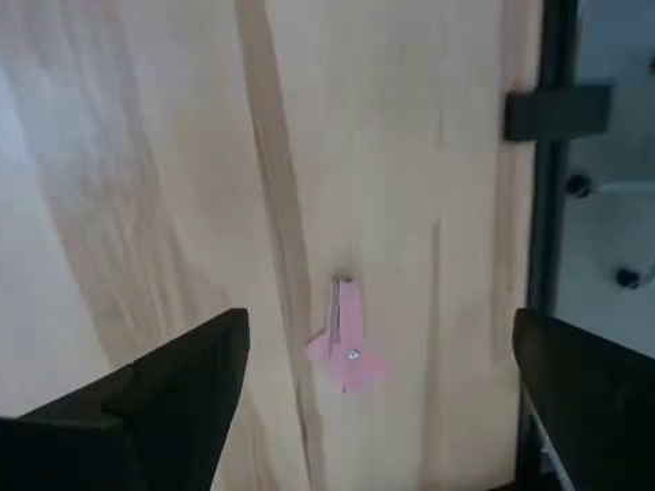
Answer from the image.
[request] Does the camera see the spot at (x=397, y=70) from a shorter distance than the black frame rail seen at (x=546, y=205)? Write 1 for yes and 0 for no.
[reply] 1
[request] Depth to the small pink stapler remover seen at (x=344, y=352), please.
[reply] Roughly 24.2 centimeters.
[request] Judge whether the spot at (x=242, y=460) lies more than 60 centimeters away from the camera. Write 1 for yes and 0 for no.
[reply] 0
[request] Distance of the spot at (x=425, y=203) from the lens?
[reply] Approximately 22.3 centimeters.
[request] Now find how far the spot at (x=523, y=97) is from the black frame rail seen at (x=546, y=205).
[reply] Best guess: 6.2 centimeters.
